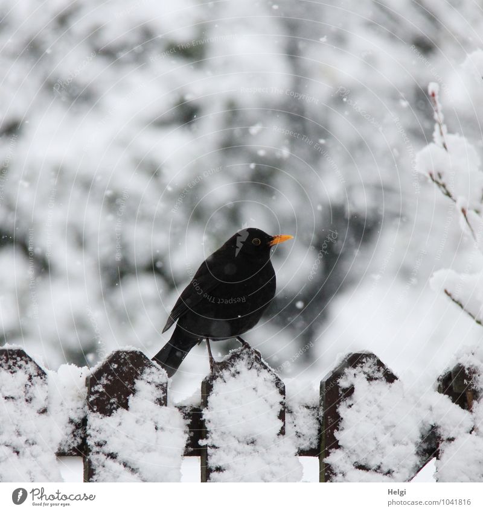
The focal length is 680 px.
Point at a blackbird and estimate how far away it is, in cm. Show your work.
Pixel: (223, 296)
Edges: (163, 367), (277, 234)
Size in the image = √((277 - 163)² + (367 - 234)²) = 175 px
Physical size ≈ 22.3 cm
Depth = focal length × physical size / size in the image = 680 × 22.3 / 175 = 86.7 cm
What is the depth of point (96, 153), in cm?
112.1
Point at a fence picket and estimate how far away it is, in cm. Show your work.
Pixel: (246, 422)
Edges: (237, 351), (253, 480)
Size in the image = √((253 - 237)² + (480 - 351)²) = 130 px
Physical size ≈ 14.9 cm
Depth = focal length × physical size / size in the image = 680 × 14.9 / 130 = 77.9 cm
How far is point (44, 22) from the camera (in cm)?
109.5
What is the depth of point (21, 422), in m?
0.752
